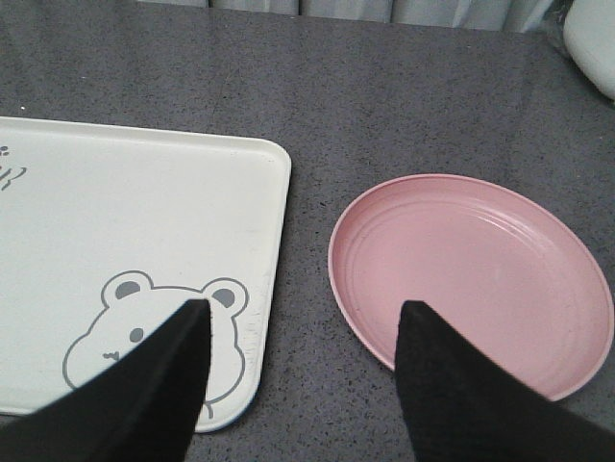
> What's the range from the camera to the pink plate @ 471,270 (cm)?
36.9 cm
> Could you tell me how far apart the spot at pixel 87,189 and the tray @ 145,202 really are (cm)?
5.3 cm
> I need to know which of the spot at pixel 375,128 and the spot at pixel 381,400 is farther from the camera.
the spot at pixel 375,128
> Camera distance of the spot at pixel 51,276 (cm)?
35.3 cm
